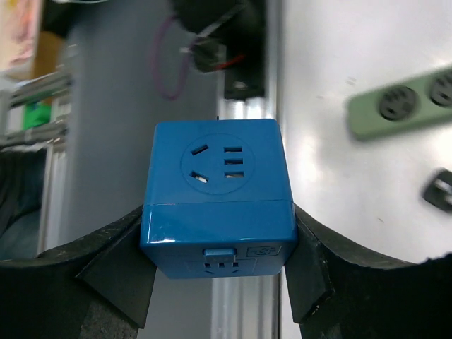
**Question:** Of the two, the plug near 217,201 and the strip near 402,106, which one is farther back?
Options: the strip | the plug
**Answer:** the strip

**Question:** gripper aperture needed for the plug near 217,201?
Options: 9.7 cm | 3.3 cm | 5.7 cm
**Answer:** 5.7 cm

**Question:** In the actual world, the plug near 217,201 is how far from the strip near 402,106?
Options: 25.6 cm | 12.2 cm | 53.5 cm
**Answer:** 25.6 cm

